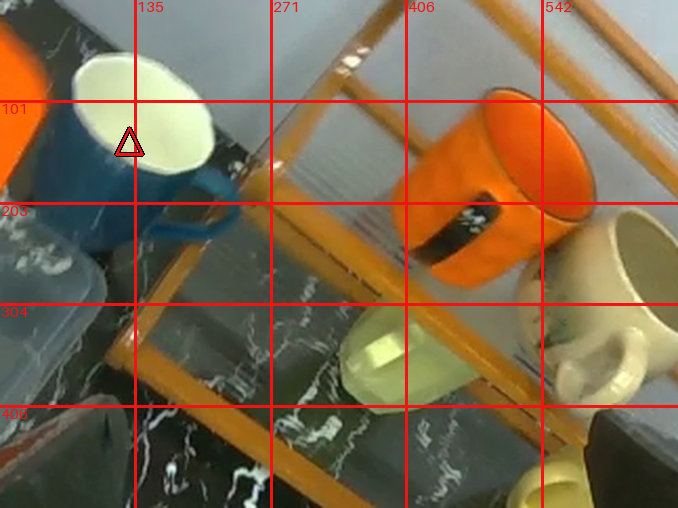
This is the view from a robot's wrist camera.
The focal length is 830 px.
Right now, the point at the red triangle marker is 35.9 centimetres from the gripper tips.
